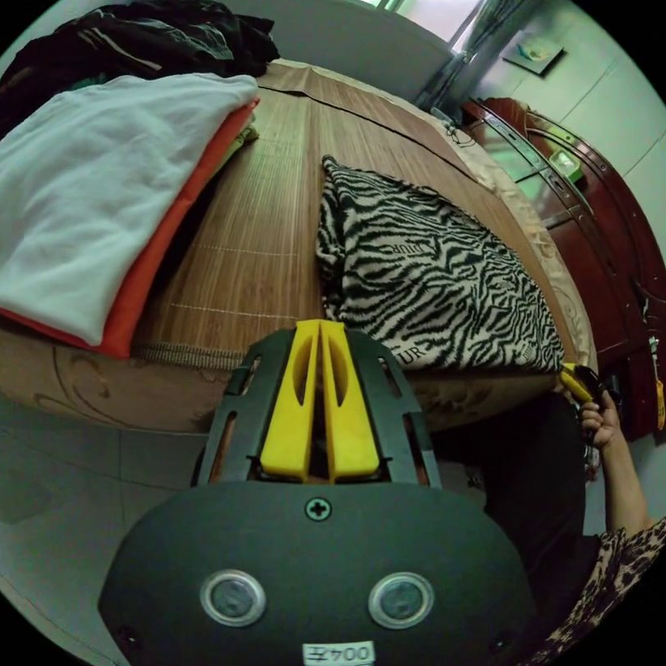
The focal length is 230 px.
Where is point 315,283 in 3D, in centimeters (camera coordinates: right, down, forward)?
(-1.9, -5.3, 24.5)

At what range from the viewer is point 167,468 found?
0.606m

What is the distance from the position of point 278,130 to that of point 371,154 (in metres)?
0.226

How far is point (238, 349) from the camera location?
0.188 metres

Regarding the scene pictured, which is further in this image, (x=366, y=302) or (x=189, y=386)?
(x=366, y=302)

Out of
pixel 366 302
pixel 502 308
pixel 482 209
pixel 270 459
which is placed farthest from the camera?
pixel 482 209

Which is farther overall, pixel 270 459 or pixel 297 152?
pixel 297 152

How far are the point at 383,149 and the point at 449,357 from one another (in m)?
0.576

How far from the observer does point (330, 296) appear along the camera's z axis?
0.234m

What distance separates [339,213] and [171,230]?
0.198 m

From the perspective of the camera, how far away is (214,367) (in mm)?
185

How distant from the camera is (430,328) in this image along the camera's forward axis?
27.4 cm

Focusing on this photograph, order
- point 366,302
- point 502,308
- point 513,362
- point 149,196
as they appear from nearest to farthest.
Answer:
1. point 149,196
2. point 366,302
3. point 513,362
4. point 502,308

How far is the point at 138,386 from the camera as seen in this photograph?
6.87 inches

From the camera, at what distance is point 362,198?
306mm

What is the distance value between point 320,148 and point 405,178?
219 mm

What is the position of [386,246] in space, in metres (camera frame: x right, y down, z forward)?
(0.071, -0.112, 0.290)

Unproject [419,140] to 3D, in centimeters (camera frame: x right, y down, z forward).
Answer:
(35.9, -75.9, 70.9)

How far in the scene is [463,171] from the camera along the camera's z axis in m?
0.805

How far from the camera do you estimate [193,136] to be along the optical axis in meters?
0.162

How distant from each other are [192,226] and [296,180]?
0.178m

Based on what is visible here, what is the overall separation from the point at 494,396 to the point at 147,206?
538 millimetres

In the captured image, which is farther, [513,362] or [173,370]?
[513,362]
